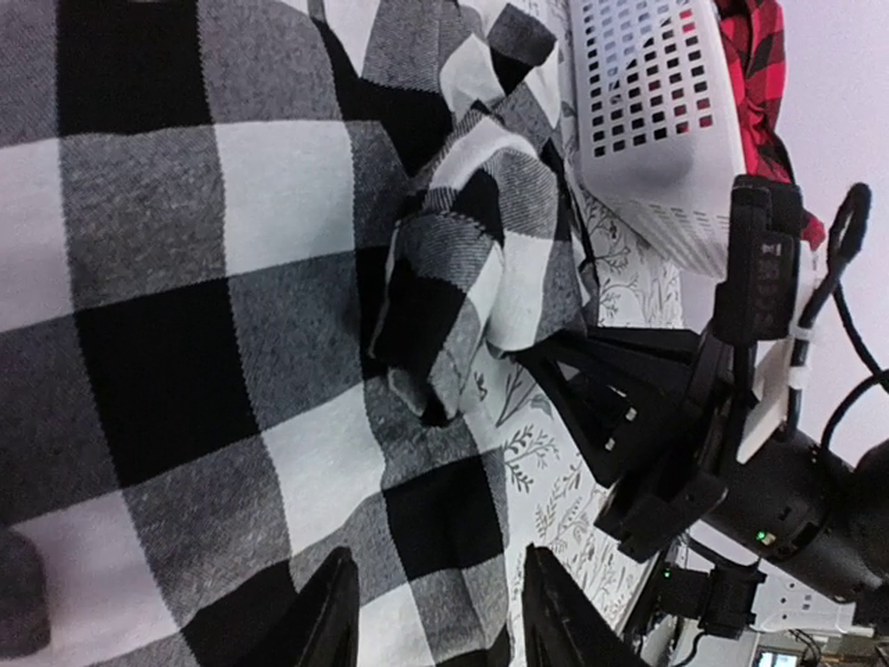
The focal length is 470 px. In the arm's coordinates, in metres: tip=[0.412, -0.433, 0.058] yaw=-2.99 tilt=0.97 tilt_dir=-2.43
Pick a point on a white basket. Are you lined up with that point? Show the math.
White basket: pixel (639, 125)
Spot straight below the gripper: (314, 512)
Error right in the image ≈ 0.177 m
Error up in the image ≈ 0.165 m
Image right, in the arm's axes = (cos(yaw), sin(yaw)) = (cos(-2.99), sin(-2.99)) = (-0.989, -0.151)
Image up, in the arm's axes = (-sin(yaw), cos(yaw)) = (0.151, -0.989)
Move = error right × image right + error up × image up = 0.177 × (-0.989, -0.151) + 0.165 × (0.151, -0.989) = (-0.150, -0.190) m
New position = tip + move = (0.412, -0.433) + (-0.150, -0.190) = (0.262, -0.623) m
Distance to move = √((-0.150)² + (-0.190)²) = 0.242 m
Lined up (within 0.02 m)? 0.242 ≥ 0.02, so no
